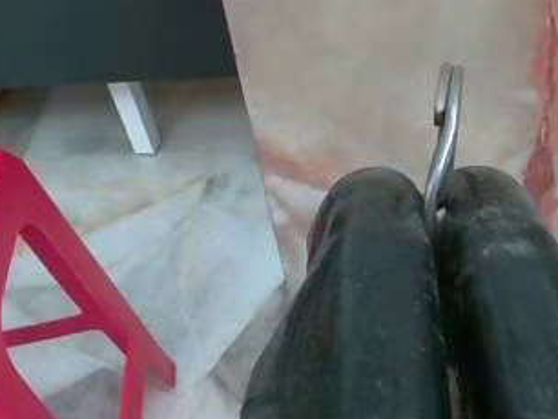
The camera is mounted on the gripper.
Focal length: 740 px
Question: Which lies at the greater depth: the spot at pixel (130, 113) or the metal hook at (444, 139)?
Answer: the spot at pixel (130, 113)

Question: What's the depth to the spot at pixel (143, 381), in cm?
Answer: 98.4 cm

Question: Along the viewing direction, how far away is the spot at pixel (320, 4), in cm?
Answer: 30.4 cm

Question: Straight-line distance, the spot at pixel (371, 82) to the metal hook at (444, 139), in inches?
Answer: 8.9 in

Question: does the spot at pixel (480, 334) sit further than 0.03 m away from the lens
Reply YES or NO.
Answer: YES

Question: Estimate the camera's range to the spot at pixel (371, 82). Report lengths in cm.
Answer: 32.4 cm

